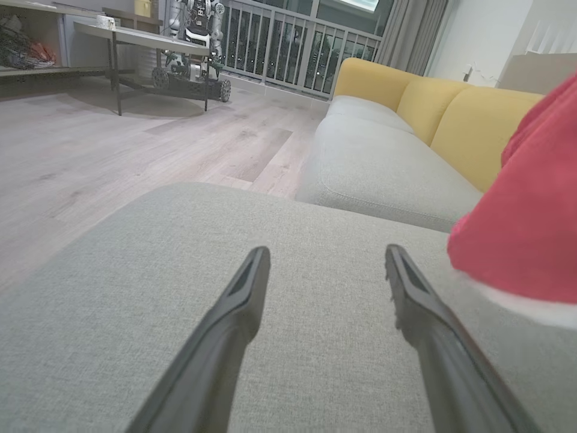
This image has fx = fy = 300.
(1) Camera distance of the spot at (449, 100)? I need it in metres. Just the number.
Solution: 1.431
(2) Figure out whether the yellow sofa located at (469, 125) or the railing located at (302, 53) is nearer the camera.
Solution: yellow sofa
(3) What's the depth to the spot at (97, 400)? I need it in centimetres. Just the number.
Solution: 20.2
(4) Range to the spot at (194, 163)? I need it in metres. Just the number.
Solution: 1.438
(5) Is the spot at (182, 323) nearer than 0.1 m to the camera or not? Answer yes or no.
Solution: No.
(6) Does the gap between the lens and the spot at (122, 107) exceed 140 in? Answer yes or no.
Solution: No.
